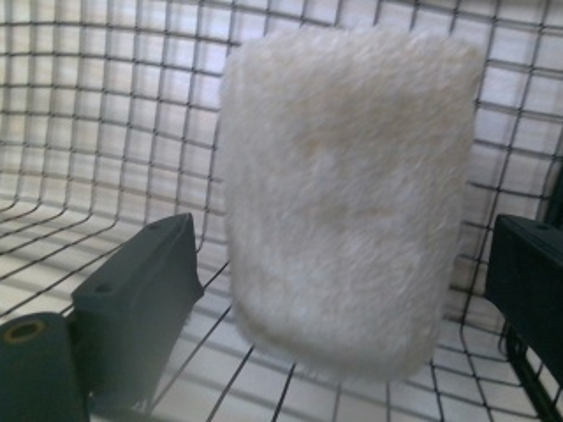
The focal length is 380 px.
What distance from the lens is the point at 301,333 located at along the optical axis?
88 mm

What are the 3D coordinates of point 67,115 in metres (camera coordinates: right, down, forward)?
(-0.090, -0.041, 0.168)

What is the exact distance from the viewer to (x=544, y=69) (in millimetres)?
114

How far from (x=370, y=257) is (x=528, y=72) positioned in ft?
0.286

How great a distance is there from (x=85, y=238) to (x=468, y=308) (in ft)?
0.533

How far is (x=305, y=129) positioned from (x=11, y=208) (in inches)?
6.75

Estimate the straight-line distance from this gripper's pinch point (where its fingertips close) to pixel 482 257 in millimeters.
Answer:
57

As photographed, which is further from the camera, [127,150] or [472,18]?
[127,150]

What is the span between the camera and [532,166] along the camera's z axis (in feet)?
0.391

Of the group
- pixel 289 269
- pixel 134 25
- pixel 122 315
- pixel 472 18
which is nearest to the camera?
pixel 122 315

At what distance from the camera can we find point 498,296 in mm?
89

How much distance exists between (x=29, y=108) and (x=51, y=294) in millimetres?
86

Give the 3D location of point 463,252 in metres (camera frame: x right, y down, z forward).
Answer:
(0.064, 0.015, 0.130)

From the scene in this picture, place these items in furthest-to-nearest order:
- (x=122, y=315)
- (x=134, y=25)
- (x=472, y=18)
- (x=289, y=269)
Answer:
(x=134, y=25) → (x=472, y=18) → (x=289, y=269) → (x=122, y=315)

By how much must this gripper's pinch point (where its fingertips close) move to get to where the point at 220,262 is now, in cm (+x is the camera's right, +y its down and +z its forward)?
(-4.1, 1.5, 4.7)

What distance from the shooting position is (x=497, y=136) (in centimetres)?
12.1

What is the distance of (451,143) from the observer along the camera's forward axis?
77mm

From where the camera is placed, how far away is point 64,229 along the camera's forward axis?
0.589 ft

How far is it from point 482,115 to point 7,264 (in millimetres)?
219

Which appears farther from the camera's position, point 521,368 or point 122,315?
point 521,368

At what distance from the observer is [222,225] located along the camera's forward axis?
0.510 ft

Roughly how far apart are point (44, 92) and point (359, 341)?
0.167 m

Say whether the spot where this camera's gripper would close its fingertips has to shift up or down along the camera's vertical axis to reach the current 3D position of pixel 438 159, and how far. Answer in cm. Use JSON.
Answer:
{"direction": "up", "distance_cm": 1.7}

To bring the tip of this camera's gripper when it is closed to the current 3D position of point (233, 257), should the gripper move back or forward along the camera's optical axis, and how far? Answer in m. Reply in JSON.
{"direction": "back", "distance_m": 0.018}

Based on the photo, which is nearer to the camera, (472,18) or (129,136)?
(472,18)

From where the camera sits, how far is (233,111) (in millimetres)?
84

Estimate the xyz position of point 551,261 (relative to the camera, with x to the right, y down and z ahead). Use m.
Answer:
(0.052, 0.010, 0.070)
